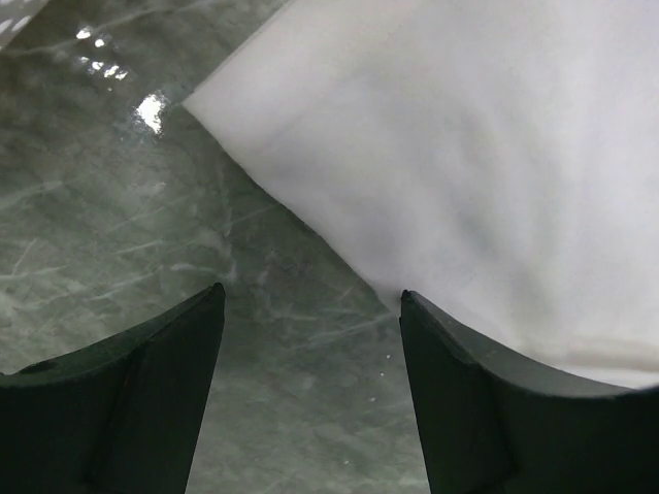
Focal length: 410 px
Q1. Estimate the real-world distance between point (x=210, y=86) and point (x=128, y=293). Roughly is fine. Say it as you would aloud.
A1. eight centimetres

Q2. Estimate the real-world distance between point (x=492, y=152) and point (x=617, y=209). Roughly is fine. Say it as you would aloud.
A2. seven centimetres

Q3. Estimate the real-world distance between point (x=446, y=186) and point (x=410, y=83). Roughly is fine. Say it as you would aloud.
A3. four centimetres

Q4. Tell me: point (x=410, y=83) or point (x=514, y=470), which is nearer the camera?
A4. point (x=514, y=470)

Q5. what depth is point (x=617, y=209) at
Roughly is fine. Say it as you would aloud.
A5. seventeen centimetres

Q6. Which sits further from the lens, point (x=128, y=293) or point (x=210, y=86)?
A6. point (x=128, y=293)

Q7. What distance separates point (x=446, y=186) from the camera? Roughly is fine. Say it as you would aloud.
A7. fifteen centimetres

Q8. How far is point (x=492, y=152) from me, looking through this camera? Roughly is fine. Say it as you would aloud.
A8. fifteen centimetres

